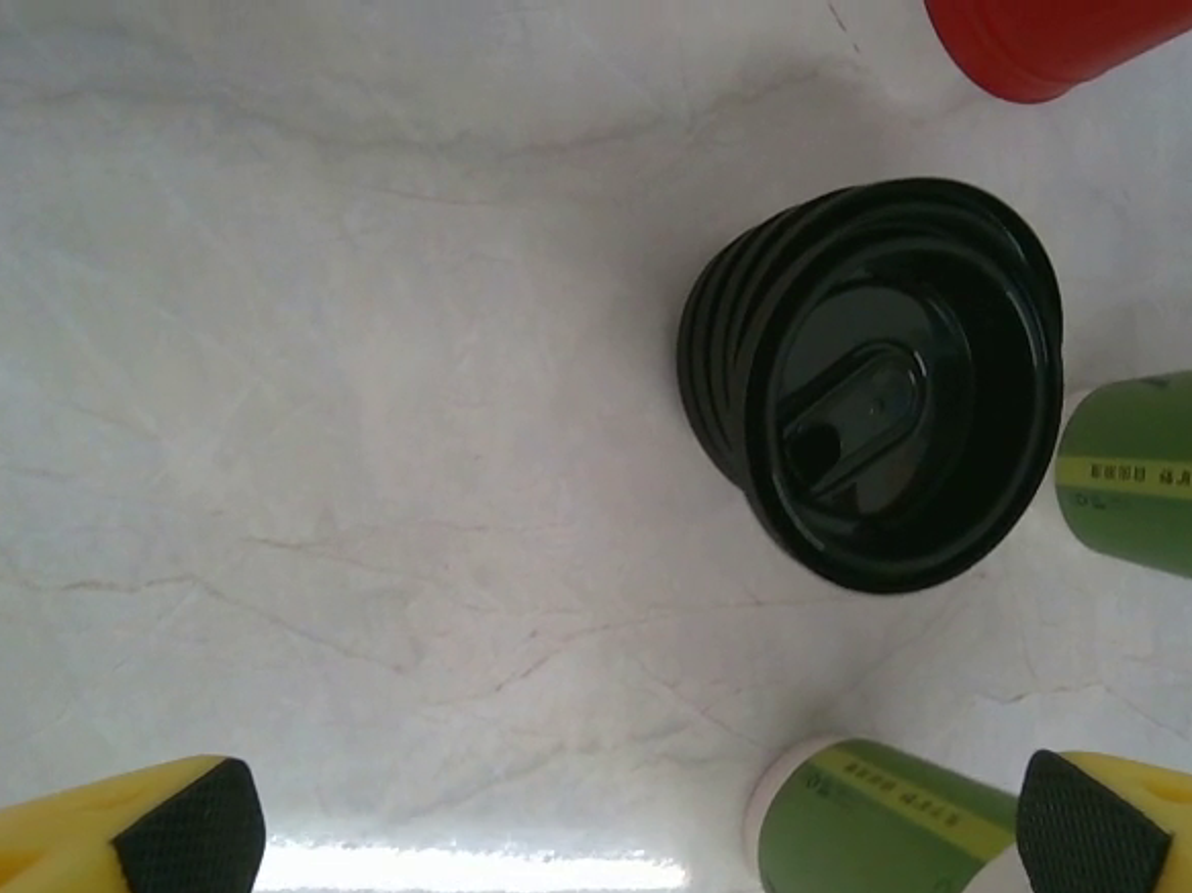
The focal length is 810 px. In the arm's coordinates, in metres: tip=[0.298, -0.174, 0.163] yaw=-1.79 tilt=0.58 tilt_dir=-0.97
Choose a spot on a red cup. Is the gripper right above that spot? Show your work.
Red cup: at (1023, 50)
Spot straight below the gripper: (425, 602)
Gap right in the picture ~ 0.191 m
Gap up in the picture ~ 0.174 m
Picture right, in the arm's axes = (cos(yaw), sin(yaw)) = (cos(-1.79), sin(-1.79)) = (-0.217, -0.976)
Picture up, in the arm's axes = (-sin(yaw), cos(yaw)) = (0.976, -0.217)
Move = gap right * picture right + gap up * picture up = 0.191 * (-0.217, -0.976) + 0.174 * (0.976, -0.217) = (0.128, -0.224) m
Target = tip + move = (0.298, -0.174) + (0.128, -0.224) = (0.426, -0.398) m
Distance to move = sqrt(0.128**2 + (-0.224)**2) = 0.258 m
Lined up (within 0.02 m)? 0.258 >= 0.02, so no
